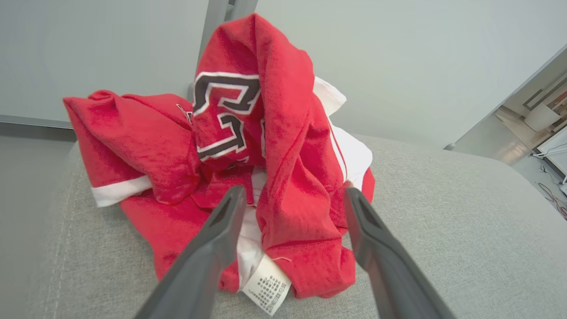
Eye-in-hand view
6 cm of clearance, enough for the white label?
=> yes
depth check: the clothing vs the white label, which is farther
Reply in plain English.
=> Of the clothing and the white label, the more distant from the viewpoint is the white label.
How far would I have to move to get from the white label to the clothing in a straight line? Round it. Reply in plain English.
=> The direct distance between the white label and the clothing works out to 10 cm.
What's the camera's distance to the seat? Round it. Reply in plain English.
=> In this image, the depth of the seat is roughly 32 cm.
